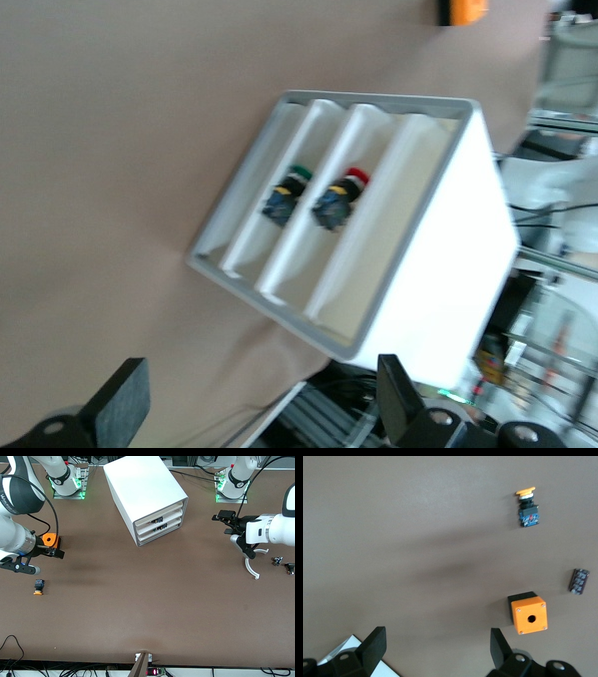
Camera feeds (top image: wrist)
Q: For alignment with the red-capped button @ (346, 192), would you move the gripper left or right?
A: I'm going with right.
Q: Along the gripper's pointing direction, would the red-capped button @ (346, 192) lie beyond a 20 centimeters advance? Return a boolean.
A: True
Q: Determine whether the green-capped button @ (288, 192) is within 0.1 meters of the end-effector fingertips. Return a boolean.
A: False
